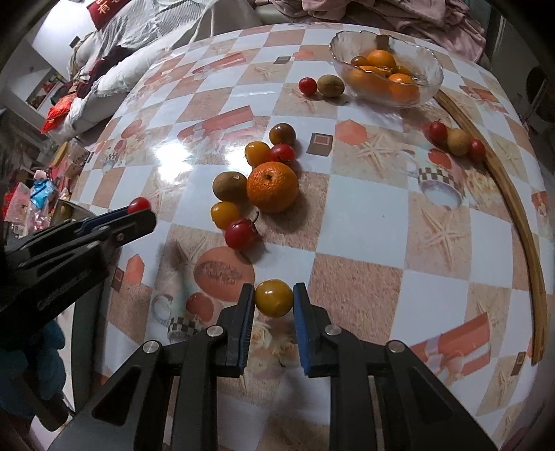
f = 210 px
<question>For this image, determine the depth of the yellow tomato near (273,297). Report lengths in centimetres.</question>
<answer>Estimated at 11.1cm.</answer>
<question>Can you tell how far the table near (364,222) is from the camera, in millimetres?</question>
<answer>Its depth is about 144mm.</answer>
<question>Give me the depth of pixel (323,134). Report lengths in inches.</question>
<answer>It's 6.7in away.</answer>
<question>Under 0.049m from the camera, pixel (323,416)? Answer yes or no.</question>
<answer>no</answer>
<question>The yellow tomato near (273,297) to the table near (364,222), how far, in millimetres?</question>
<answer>Roughly 85mm in a straight line.</answer>
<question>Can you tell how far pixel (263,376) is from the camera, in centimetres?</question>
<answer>Around 13.1cm.</answer>
